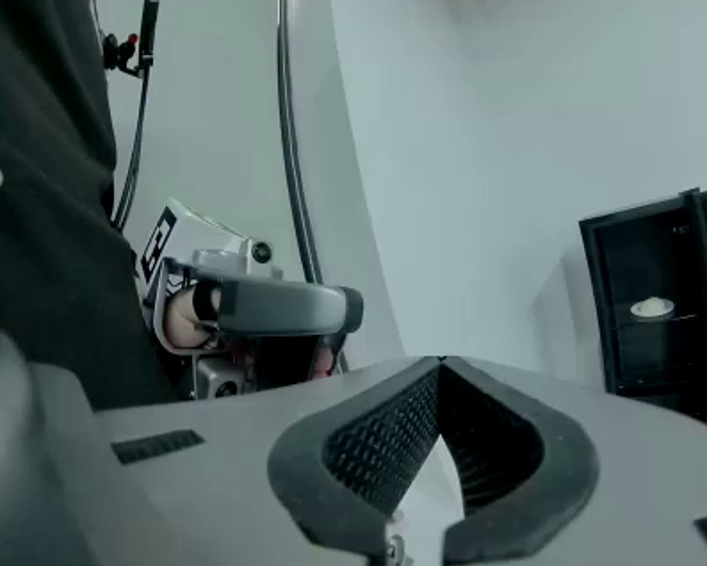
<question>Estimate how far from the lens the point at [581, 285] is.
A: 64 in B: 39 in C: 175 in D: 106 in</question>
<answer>B</answer>
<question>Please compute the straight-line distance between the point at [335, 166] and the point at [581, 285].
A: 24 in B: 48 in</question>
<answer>B</answer>
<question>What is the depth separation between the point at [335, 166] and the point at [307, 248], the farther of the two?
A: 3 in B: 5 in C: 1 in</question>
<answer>B</answer>
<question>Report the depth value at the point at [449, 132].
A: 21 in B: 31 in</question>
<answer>B</answer>
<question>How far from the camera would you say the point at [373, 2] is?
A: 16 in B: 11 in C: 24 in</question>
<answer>C</answer>
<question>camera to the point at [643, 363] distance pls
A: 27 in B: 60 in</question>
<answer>A</answer>
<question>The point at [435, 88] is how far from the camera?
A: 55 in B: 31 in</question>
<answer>B</answer>
